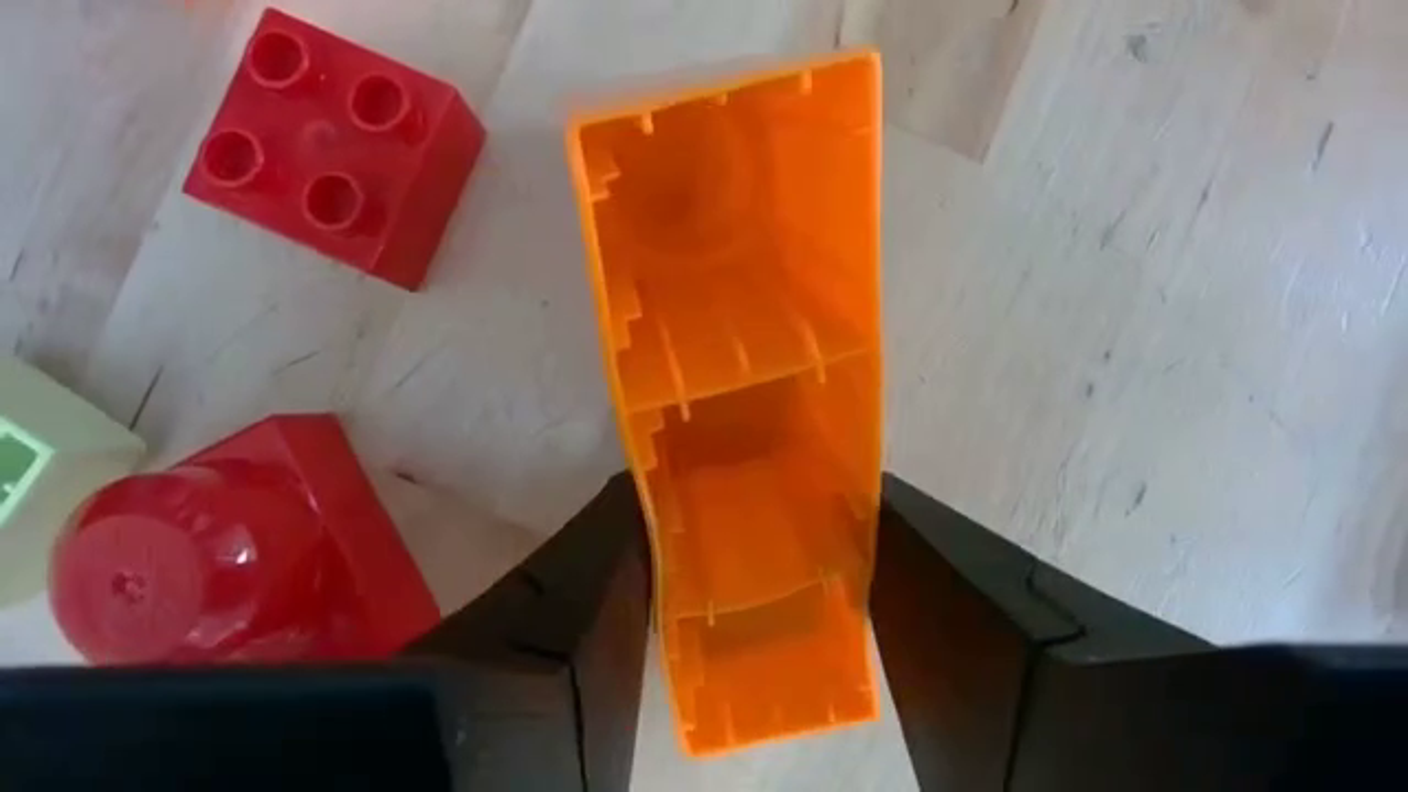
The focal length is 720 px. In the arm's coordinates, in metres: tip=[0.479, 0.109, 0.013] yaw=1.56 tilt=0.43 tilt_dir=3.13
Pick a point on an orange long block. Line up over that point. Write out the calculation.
Orange long block: pixel (764, 531)
Going straight down, the gripper lands at: (769, 513)
Error right in the picture ≈ -0.001 m
Error up in the picture ≈ -0.002 m
Picture right, in the arm's axes = (cos(yaw), sin(yaw)) = (cos(1.56), sin(1.56)) = (0.011, 1.000)
Picture up, in the arm's axes = (-sin(yaw), cos(yaw)) = (-1.000, 0.011)
Move = error right * picture right + error up * picture up = -0.001 * (0.011, 1.000) + (-0.002) * (-1.000, 0.011) = (0.002, -0.001) m
Goal = tip + move = (0.479, 0.109) + (0.002, -0.001) = (0.481, 0.108) m
Distance to move = sqrt(0.002^2 + (-0.001)^2) = 0.002 m
Lined up before moving (within 0.02 m)? 0.002 < 0.02, so yes
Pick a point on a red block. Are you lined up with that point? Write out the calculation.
Red block: pixel (344, 141)
Going straight down, the gripper lands at: (769, 513)
Error right in the picture ≈ -0.065 m
Error up in the picture ≈ 0.055 m
Picture right, in the arm's axes = (cos(yaw), sin(yaw)) = (cos(1.56), sin(1.56)) = (0.011, 1.000)
Picture up, in the arm's axes = (-sin(yaw), cos(yaw)) = (-1.000, 0.011)
Move = error right * picture right + error up * picture up = -0.065 * (0.011, 1.000) + 0.055 * (-1.000, 0.011) = (-0.056, -0.064) m
Goal = tip + move = (0.479, 0.109) + (-0.056, -0.064) = (0.423, 0.045) m
Distance to move = sqrt((-0.056)^2 + (-0.064)^2) = 0.085 m
Lined up (within 0.02 m)? 0.085 >= 0.02, so no
